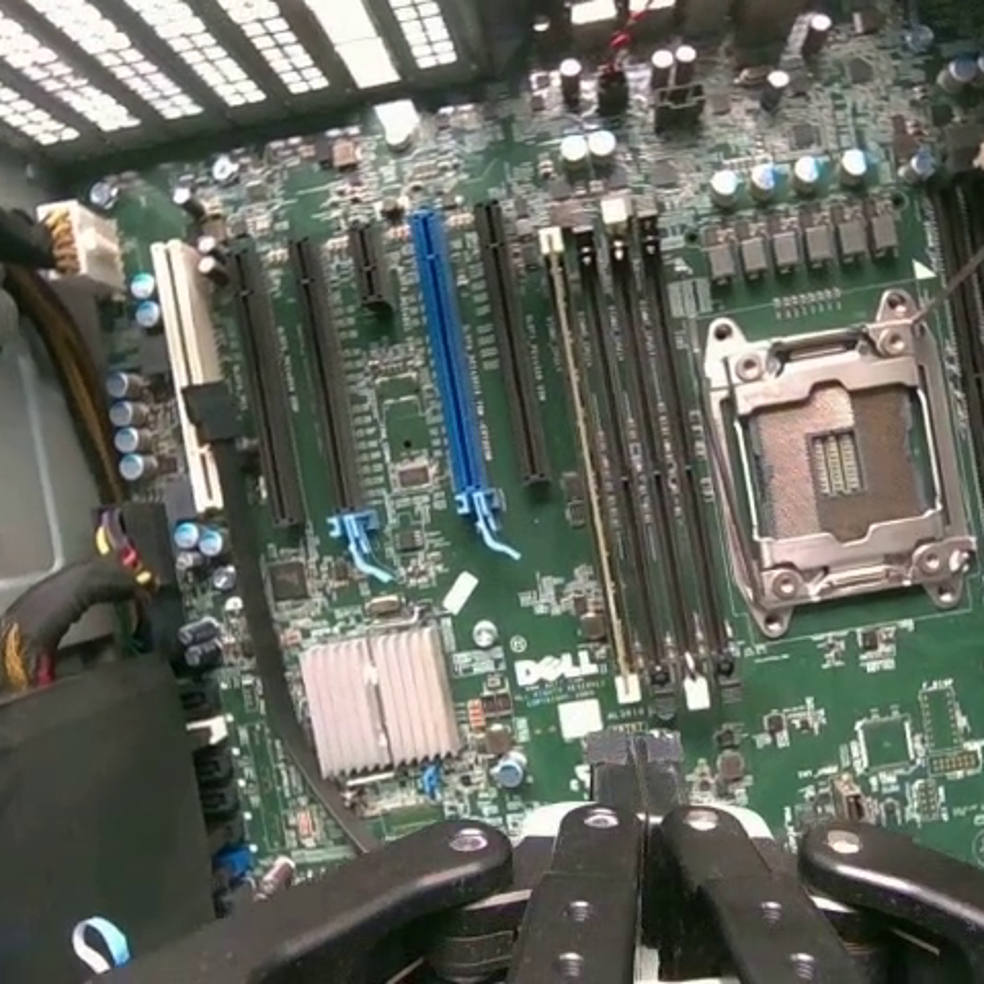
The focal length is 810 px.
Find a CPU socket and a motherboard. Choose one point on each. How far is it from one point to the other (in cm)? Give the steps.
CPU socket: at (837, 476), depth ≈ 25.8 cm
Motherboard: at (622, 449), depth ≈ 25.9 cm
Difference across the image ≈ 6.9 cm
Depth difference = 25.9 − 25.8 = 0.1 cm
Distance = √(difference across the image² + depth difference²) = √(6.9² + 0.1²) = 6.9 cm
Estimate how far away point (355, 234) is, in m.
0.255
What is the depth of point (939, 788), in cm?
26.1
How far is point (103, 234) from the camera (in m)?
0.259
